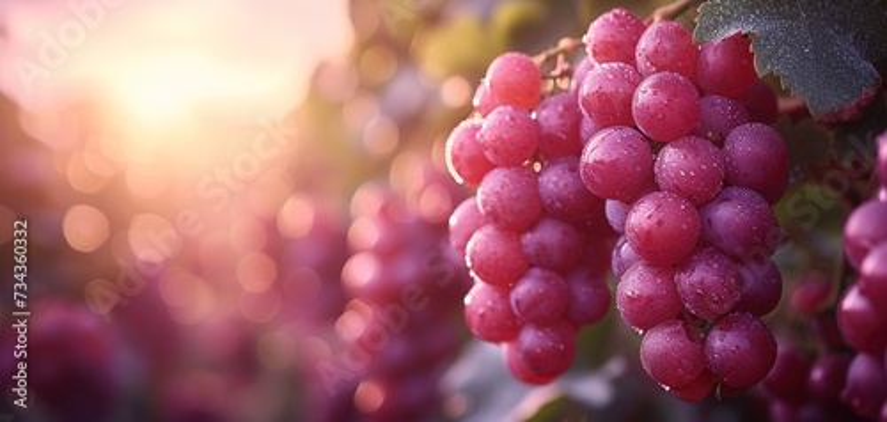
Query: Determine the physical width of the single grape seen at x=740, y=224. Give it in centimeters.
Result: 2.3 cm.
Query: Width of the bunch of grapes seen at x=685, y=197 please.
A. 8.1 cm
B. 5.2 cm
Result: B.
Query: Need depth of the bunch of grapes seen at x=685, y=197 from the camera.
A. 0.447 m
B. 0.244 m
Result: A.
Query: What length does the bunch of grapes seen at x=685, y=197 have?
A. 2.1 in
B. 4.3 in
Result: B.
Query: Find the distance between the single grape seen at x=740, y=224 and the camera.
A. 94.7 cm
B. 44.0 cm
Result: B.
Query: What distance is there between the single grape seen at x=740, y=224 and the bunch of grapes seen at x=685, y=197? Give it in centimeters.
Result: 1.8 cm.
